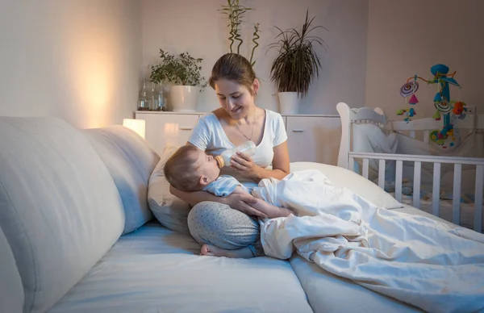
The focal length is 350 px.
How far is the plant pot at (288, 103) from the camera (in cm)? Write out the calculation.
Opposite edges: (288, 91), (288, 114)
True size ≈ 20.4 cm
Size in pixels = 114 − 91 = 23 px
Distance from the camera = focal length × true size / size in pixels = 350 × 20.4 / 23 = 310.4 cm
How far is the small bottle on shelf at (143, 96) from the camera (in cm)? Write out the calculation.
Opposite edges: (143, 78), (143, 110)
True size ≈ 29.3 cm
Size in pixels = 110 − 78 = 32 px
Distance from the camera = focal length × true size / size in pixels = 350 × 29.3 / 32 = 320.5 cm
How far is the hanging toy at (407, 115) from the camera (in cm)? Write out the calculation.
Opposite edges: (398, 110), (411, 120)
True size ≈ 10.7 cm
Size in pixels = √((411 − 398)² + (120 − 110)²) = 16 px
Distance from the camera = focal length × true size / size in pixels = 350 × 10.7 / 16 = 234.1 cm
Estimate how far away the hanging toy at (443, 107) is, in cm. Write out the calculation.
Opposite edges: (434, 106), (451, 106)
True size ≈ 9.7 cm
Size in pixels = 451 − 434 = 17 px
Distance from the camera = focal length × true size / size in pixels = 350 × 9.7 / 17 = 199.7 cm
